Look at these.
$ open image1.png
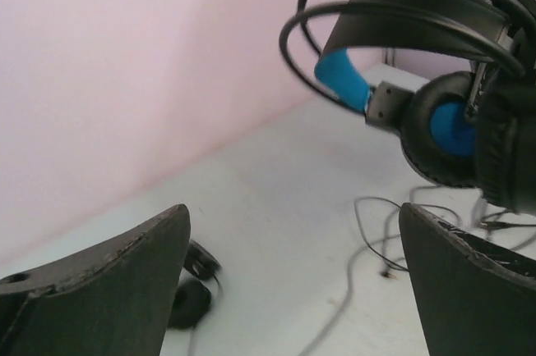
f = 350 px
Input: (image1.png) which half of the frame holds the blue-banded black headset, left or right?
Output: right
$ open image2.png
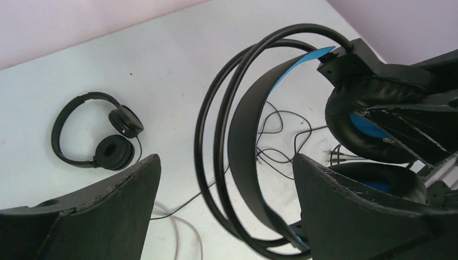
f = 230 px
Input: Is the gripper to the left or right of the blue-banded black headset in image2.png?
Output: right
